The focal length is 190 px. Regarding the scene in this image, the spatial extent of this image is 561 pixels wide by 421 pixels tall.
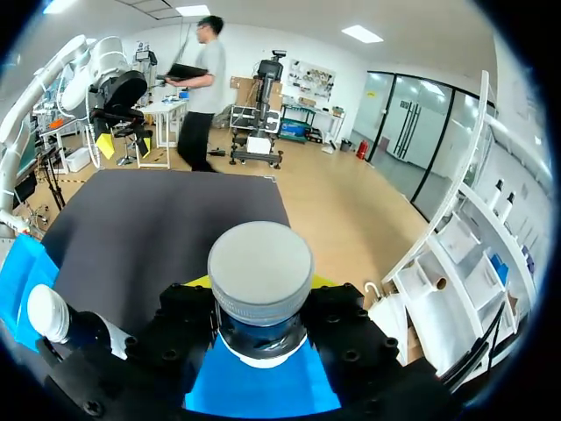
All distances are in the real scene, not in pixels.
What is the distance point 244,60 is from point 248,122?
154.9 cm

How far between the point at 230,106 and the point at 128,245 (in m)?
3.82

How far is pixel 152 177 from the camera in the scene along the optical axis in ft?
1.63

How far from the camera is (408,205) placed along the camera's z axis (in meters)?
2.43

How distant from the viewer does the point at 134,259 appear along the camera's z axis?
27.9cm

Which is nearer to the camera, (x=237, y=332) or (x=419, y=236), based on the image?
(x=237, y=332)

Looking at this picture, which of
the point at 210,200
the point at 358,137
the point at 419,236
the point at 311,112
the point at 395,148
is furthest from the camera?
the point at 358,137

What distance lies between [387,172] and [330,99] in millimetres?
2159

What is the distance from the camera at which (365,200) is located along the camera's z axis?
2.24 meters

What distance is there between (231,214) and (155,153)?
8.192 feet

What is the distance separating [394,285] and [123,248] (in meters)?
1.64

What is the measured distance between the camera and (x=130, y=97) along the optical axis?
0.23 meters

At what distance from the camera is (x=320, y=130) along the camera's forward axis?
406.0cm

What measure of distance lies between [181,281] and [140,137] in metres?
0.29

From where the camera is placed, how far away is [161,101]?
6.332ft

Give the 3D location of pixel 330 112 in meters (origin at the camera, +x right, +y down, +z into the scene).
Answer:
(1.458, -2.233, 3.910)

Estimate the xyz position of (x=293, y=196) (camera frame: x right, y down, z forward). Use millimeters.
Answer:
(247, -100, 2003)

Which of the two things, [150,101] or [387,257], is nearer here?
[387,257]

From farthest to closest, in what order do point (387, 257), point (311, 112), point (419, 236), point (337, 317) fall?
point (311, 112)
point (419, 236)
point (387, 257)
point (337, 317)

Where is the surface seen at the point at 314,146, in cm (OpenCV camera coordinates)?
(91.8, -124.1, 367.9)

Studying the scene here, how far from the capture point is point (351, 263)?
1370 mm

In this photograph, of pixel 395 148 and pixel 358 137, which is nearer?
pixel 395 148

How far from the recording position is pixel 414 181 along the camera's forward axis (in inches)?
101.14
